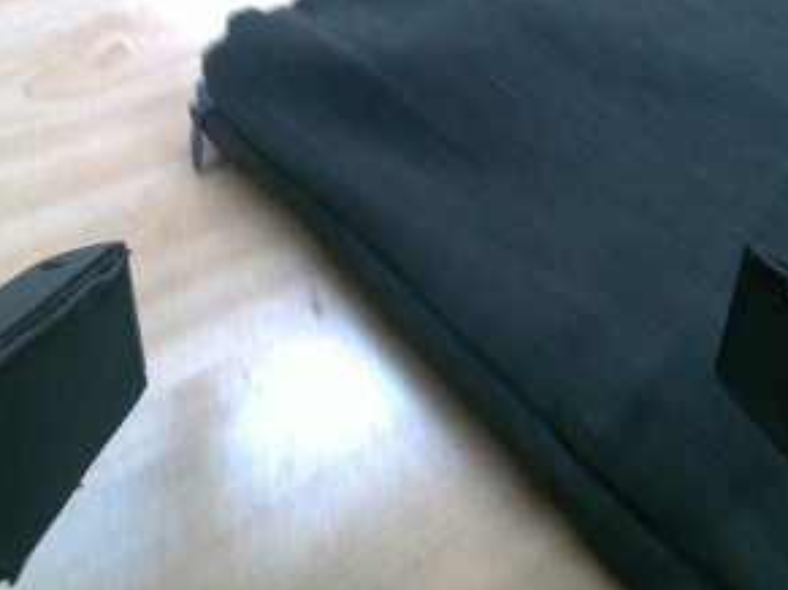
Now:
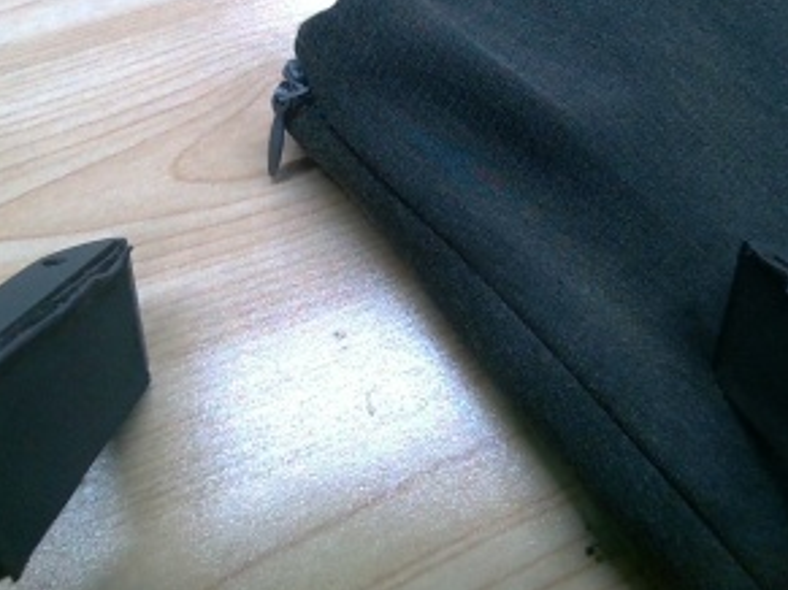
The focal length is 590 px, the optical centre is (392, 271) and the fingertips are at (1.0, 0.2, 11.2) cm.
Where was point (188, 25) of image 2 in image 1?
out of view
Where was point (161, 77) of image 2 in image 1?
[15, 28]
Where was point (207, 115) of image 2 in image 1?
[52, 55]
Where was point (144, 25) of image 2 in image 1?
out of view
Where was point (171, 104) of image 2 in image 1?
[23, 47]
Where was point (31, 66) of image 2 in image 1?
out of view
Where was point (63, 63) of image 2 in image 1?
out of view
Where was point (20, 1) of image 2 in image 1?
out of view
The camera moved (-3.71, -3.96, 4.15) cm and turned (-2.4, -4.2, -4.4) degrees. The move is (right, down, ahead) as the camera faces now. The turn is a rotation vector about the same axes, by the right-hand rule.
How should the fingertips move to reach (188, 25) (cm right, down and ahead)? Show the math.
Match in image 1: out of view, so can't triangulate
Depth ≈ 12.6 cm
Right of the camera = (x - centre x) · depth / focal length = (188 - 392) · 12.6 / 590 = -4.4 cm
Down from the camera = (y - centre y) · depth / focal length = (25 - 271) · 12.6 / 590 = -5.3 cm
Offset = (right, down, depth) - fingertips = (-4.4, -5.3, 12.6) - (1.0, 0.2, 11.2) = (-5.4, -5.5, 1.4) cm
Would closing now pinch that exact spot? no
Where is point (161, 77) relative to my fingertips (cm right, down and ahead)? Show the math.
Match in image 1: (15, 28)
Lens distortion: small
With the camera's turn undone = (15, 28) rotated by (2.4, 4.2, 4.4) degrees = (87, -17)
Disparity in y = -17 - 77 = -94 px
Pixels from centre = -17 - 271 = -288 px
Depth = (focal length · move down - pixels from centre · move ahead) / disparity = (590 · (-3.96) - (-288) · 4.15) / (-94) = (-2336.4 - (-1195.2)) / (-94) = -1141.2 / (-94) = 12.1 cm
Right of the camera = (x - centre x) · depth / focal length = (161 - 392) · 12.1 / 590 = -4.7 cm
Down from the camera = (y - centre y) · depth / focal length = (77 - 271) · 12.1 / 590 = -4.0 cm
Offset = (right, down, depth) - fingertips = (-4.7, -4.0, 12.1) - (1.0, 0.2, 11.2) = (-5.7, -4.2, 0.9) cm
Would closing now pinch that exact spot? no
